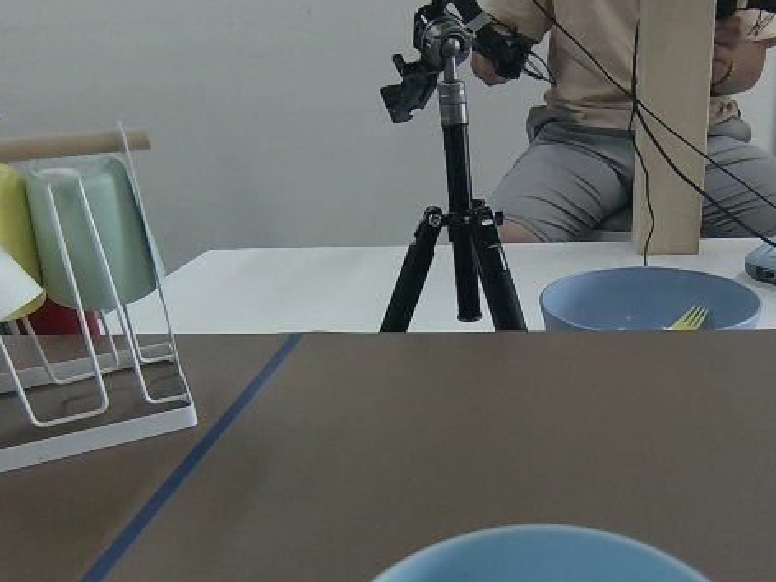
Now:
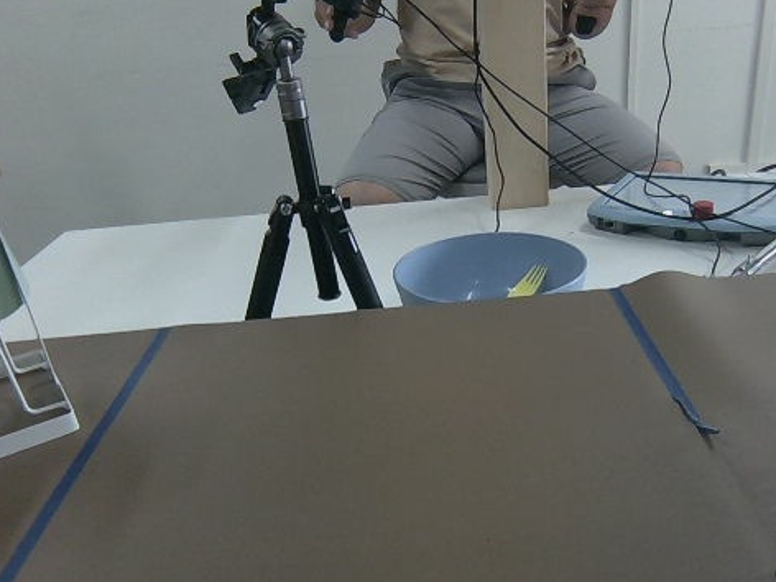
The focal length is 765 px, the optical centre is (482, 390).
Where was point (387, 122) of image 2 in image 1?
[530, 163]
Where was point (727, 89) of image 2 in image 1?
out of view
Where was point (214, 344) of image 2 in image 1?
[347, 352]
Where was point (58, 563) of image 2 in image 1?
[154, 566]
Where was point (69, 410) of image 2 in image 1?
[190, 403]
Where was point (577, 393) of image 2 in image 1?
[768, 438]
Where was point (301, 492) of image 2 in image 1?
[436, 517]
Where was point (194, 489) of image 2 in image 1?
[314, 500]
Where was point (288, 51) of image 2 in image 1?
[454, 51]
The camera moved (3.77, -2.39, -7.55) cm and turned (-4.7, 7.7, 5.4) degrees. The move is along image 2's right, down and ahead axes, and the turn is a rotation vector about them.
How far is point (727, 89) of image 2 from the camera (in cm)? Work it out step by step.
In image 1: out of view, so can't triangulate
Depth by eye ≈ 245.0 cm
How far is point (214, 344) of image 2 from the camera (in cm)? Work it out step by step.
In image 1: (347, 352)
Lens distortion: small
With the camera's turn undone = (347, 352) rotated by (4.7, -7.7, -5.4) degrees = (230, 305)
Disparity in y = 305 − 344 = -39 px
Pixels from centre = 305 − 390 = -85 px
Depth = (focal length × move down − pixels from centre × move ahead) / disparity = (765 × (-2.39) − (-85) × (-7.55)) / (-39) = (-1828.35 − 641.75) / (-39) = -2470.1 / (-39) = 63.3 cm
